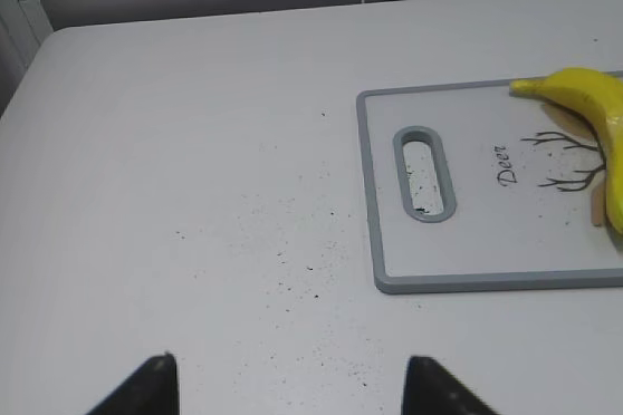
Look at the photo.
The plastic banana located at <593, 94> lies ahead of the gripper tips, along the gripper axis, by 14.2 inches.
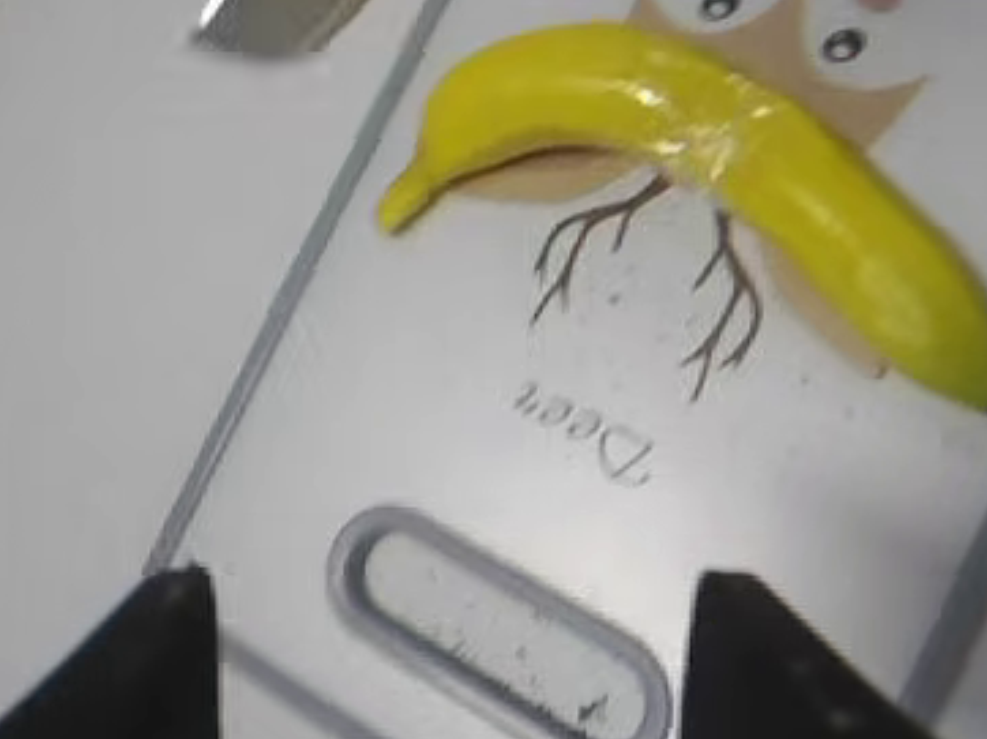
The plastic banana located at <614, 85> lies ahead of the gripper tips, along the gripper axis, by 10.6 inches.
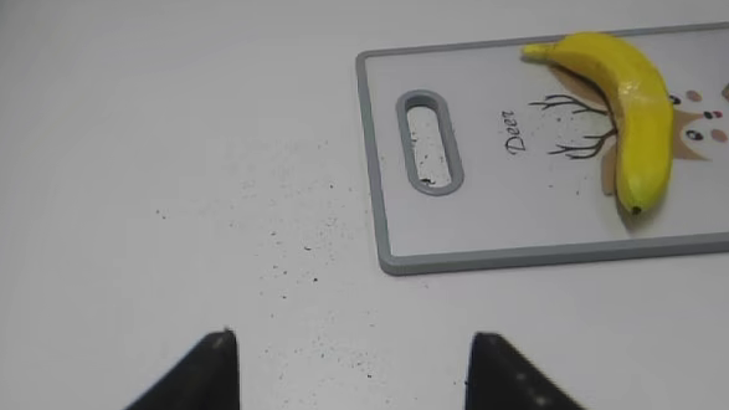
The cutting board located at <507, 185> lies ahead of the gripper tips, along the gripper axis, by 12.2 inches.
